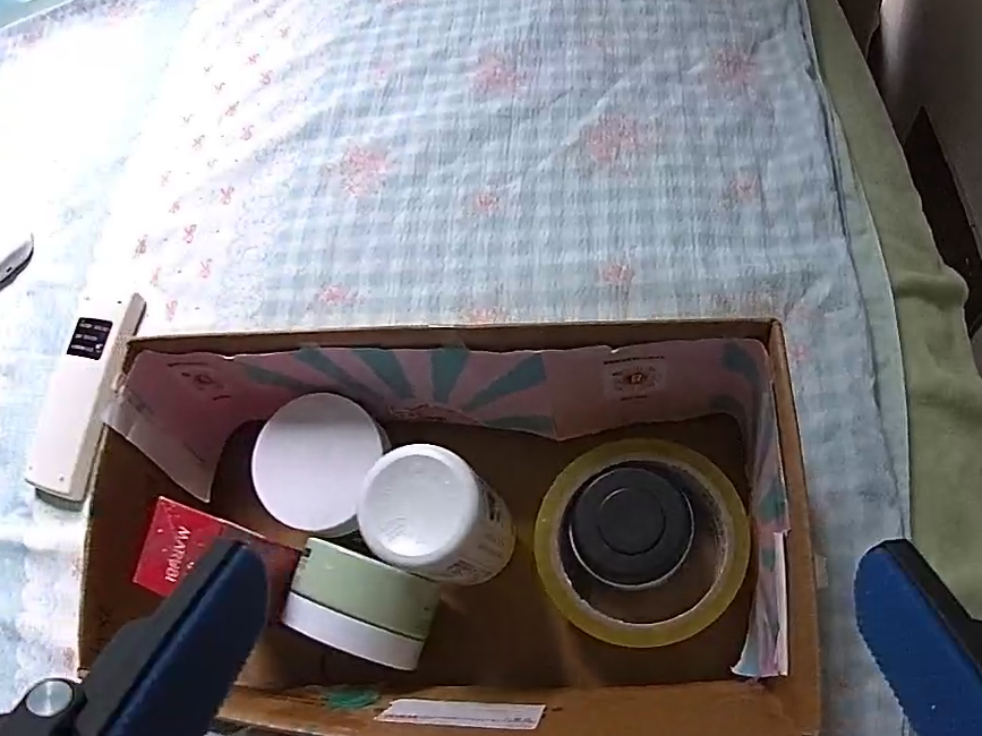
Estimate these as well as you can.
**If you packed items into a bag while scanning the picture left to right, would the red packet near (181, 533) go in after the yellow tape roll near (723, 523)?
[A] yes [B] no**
B

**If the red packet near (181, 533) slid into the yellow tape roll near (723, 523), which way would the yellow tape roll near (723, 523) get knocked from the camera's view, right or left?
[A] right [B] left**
A

